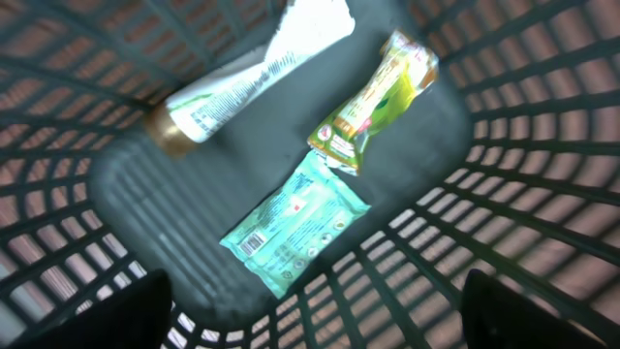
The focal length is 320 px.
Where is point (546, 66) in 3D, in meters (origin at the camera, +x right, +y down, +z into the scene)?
(0.165, -0.076, 0.218)

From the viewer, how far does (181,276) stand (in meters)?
0.33

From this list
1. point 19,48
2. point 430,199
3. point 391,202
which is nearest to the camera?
point 19,48

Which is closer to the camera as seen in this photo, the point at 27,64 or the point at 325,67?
the point at 27,64

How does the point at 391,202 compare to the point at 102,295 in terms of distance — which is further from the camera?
the point at 391,202

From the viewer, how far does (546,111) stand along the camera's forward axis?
0.779ft

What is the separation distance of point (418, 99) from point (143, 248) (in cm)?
32.5

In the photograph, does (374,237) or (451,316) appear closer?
(451,316)

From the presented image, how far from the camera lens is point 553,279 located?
0.17 metres

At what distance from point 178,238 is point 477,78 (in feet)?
1.08

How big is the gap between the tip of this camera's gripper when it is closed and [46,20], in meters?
0.17

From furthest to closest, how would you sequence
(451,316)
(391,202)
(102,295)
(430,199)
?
1. (391,202)
2. (430,199)
3. (102,295)
4. (451,316)

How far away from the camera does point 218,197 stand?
12.82 inches

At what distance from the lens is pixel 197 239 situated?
32.9 centimetres

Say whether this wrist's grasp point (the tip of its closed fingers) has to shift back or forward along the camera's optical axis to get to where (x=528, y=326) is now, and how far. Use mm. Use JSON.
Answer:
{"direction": "back", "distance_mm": 34}

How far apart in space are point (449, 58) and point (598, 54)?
0.411 ft

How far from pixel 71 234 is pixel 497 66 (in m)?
0.38

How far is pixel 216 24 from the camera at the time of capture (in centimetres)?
24.4

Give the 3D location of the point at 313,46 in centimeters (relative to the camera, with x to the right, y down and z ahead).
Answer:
(0.1, -11.6, 28.2)

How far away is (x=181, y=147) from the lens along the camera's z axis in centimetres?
27.8

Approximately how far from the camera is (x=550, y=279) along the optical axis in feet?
0.56

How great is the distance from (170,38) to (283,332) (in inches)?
10.29

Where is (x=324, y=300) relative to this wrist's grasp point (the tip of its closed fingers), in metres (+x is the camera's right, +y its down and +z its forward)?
(0.012, 0.081, 0.195)

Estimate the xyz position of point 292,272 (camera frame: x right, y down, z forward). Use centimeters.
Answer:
(-2.1, 10.1, 32.7)

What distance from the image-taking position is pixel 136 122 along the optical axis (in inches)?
11.61

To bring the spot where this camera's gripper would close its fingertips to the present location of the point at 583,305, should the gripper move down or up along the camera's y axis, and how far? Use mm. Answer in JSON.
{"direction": "down", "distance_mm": 30}

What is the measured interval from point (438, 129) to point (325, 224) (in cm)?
15.7
